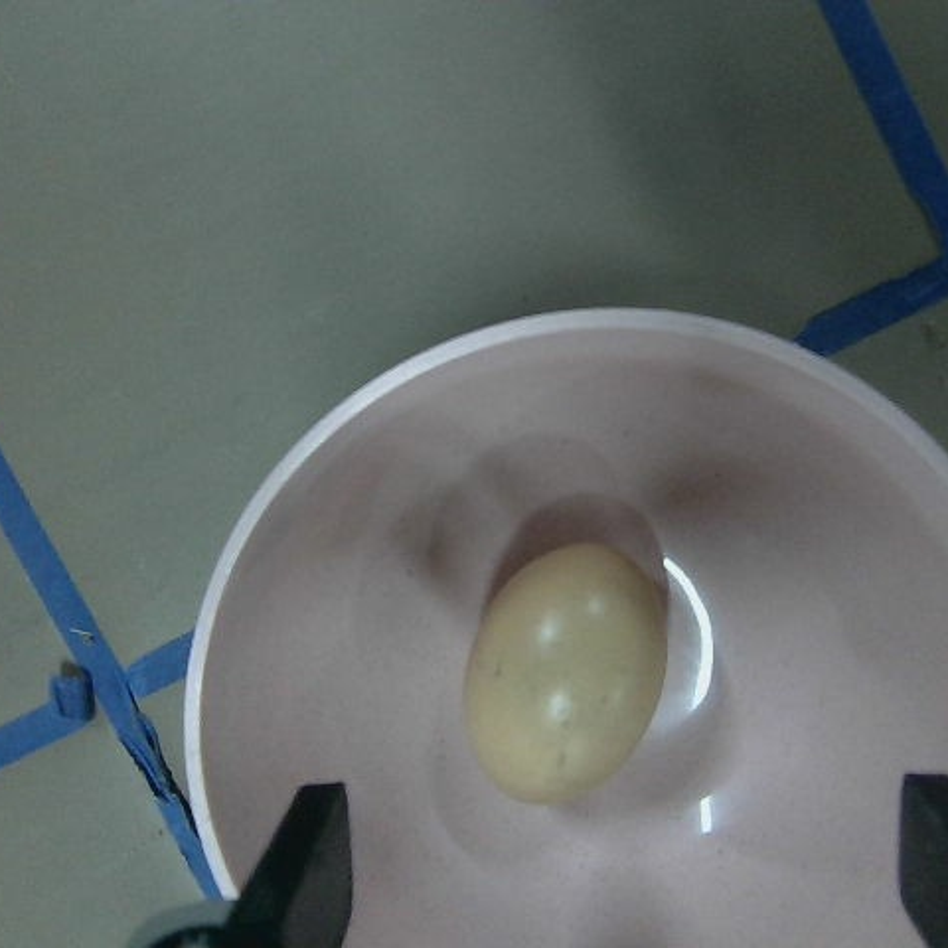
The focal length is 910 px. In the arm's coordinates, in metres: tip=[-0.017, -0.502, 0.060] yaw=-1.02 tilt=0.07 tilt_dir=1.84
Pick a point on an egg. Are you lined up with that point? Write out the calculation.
Egg: at (569, 652)
Going straight down, the gripper lands at: (615, 747)
Error right in the picture ≈ -0.009 m
Error up in the picture ≈ 0.020 m
Picture right, in the arm's axes = (cos(yaw), sin(yaw)) = (cos(-1.02), sin(-1.02)) = (0.523, -0.852)
Picture up, in the arm's axes = (-sin(yaw), cos(yaw)) = (0.852, 0.523)
Move = error right × picture right + error up × picture up = -0.009 × (0.523, -0.852) + 0.020 × (0.852, 0.523) = (0.012, 0.018) m
Goal = tip + move = (-0.017, -0.502) + (0.012, 0.018) = (-0.005, -0.484) m
Distance to move = √(0.012² + 0.018²) = 0.022 m
Lined up (within 0.02 m)? 0.022 ≥ 0.02, so no
